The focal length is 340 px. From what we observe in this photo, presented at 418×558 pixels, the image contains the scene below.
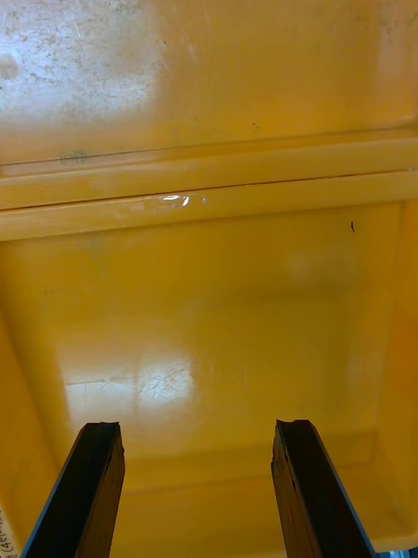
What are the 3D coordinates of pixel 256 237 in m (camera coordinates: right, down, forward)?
(0.040, -0.024, 0.246)

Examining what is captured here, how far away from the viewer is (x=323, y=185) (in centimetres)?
17.1

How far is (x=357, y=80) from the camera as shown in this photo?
21.4 centimetres

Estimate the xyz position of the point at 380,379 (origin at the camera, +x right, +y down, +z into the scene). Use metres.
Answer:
(0.158, 0.096, 0.298)

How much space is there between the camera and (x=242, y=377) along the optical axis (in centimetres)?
28.9

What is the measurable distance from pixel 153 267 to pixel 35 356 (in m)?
0.121

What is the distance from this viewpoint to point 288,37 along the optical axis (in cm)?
20.4

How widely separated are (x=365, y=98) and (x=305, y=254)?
109 millimetres

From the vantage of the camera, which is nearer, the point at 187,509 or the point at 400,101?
the point at 400,101

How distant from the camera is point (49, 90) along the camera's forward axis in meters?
0.206

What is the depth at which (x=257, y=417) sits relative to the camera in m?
0.304

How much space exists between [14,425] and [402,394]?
309mm

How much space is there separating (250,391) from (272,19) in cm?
27.0

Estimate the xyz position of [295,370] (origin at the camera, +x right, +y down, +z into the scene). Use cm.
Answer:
(8.0, 8.5, 29.0)

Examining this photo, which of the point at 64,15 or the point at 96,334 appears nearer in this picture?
the point at 64,15

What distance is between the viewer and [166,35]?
200 millimetres

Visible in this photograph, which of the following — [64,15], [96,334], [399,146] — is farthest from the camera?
[96,334]

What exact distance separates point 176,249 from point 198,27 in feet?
0.451

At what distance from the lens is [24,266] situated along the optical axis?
243mm

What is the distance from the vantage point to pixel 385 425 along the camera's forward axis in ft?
0.995

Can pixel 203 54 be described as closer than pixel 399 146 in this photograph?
No

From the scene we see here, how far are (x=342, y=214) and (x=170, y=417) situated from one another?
0.716ft

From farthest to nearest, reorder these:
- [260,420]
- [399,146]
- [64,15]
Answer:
[260,420] > [64,15] > [399,146]
